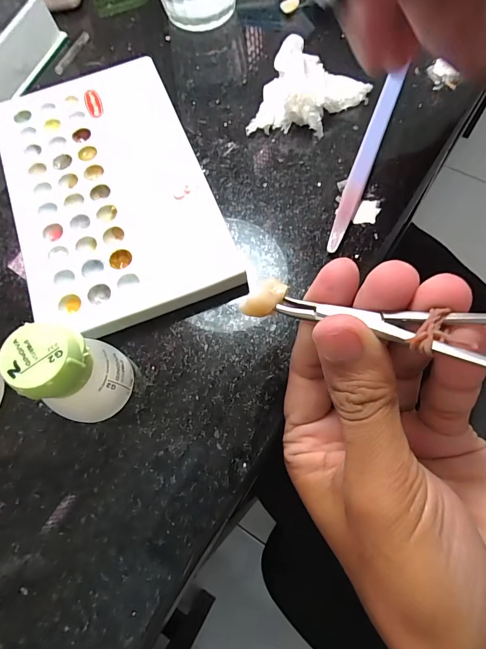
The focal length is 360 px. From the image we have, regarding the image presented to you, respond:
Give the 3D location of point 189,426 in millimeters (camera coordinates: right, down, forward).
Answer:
(-22, 42, 147)

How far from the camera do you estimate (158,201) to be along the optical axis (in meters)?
0.179

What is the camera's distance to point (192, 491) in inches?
5.38

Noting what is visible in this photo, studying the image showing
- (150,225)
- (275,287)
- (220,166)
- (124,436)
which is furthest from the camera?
(220,166)

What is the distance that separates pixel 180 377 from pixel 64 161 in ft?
0.431

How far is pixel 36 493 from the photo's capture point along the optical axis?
0.464 feet

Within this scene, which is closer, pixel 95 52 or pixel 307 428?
pixel 307 428

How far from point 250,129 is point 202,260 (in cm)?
8.6

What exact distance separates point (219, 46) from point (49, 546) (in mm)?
283

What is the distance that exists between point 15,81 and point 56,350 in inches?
7.90

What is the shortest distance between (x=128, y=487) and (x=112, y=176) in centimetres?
14.9

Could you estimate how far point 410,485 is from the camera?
0.096 meters

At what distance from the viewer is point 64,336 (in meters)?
0.121

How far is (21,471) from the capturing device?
0.478 feet

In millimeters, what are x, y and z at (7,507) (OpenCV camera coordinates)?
(-93, 72, 140)

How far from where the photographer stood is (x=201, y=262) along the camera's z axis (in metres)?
0.165

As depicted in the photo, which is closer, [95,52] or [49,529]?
[49,529]

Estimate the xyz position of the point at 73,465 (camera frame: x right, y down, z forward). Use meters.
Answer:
(-0.068, 0.057, 0.144)

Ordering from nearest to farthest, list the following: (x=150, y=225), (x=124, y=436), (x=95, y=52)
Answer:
(x=124, y=436)
(x=150, y=225)
(x=95, y=52)

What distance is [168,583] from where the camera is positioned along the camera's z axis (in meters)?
0.125

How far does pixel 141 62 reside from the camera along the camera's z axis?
0.710ft

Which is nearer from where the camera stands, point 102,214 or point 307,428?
point 307,428

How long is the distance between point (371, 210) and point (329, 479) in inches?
5.07
